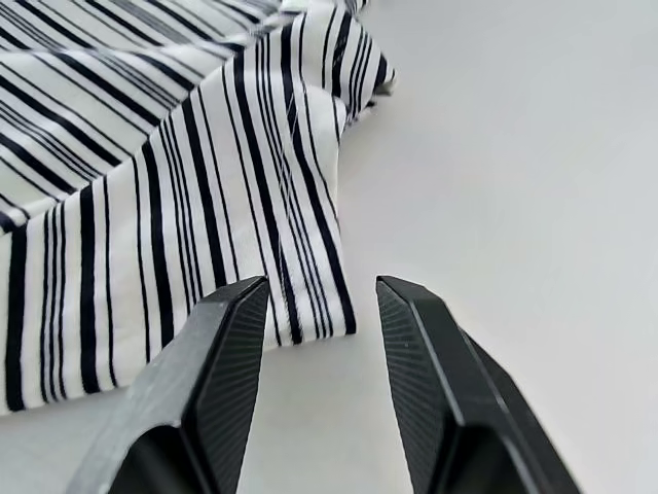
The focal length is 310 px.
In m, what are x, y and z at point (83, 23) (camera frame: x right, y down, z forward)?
(-0.122, -0.121, 0.152)

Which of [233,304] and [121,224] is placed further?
[121,224]

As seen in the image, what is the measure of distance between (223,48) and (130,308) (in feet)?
0.413

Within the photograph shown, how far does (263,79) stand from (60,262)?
0.375ft

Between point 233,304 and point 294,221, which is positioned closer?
point 233,304

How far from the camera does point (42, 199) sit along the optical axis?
133mm

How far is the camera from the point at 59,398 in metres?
0.115

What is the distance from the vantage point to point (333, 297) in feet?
0.397

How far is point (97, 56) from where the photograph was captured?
5.79 inches

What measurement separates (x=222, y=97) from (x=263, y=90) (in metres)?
0.019

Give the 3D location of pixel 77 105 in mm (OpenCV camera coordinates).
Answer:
(-114, -73, 141)

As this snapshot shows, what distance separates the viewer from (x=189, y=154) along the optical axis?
0.138m

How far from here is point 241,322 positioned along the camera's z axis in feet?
0.236

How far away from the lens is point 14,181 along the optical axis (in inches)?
5.18

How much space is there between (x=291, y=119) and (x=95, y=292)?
107mm

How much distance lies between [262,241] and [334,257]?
0.031m

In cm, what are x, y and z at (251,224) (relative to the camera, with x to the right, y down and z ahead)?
(-3.2, -1.7, 13.2)

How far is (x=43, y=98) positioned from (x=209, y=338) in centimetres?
16.0

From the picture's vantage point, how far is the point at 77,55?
14.6 cm

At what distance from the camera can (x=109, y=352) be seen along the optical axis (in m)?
0.119

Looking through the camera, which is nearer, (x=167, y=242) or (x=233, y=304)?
(x=233, y=304)
